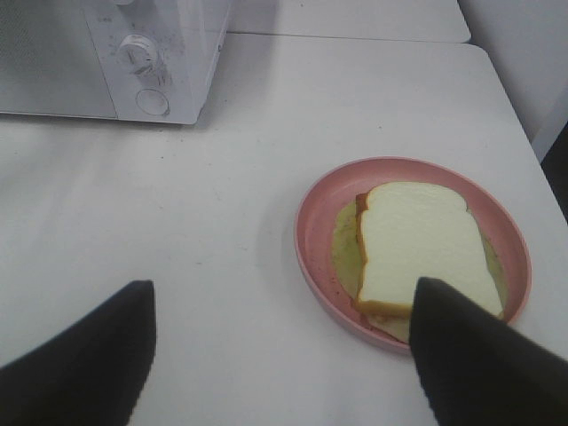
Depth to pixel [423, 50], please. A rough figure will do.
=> Pixel [423, 50] appears at a camera distance of 0.68 meters.
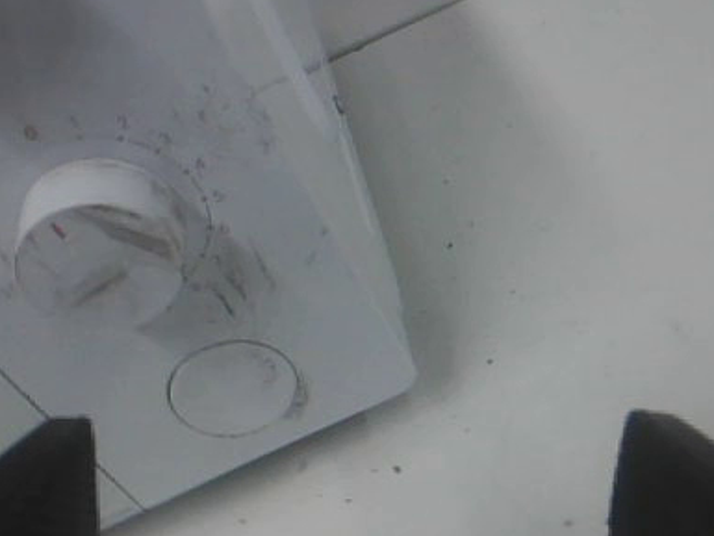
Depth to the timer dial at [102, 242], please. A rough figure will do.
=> The timer dial at [102, 242] appears at a camera distance of 0.20 meters.
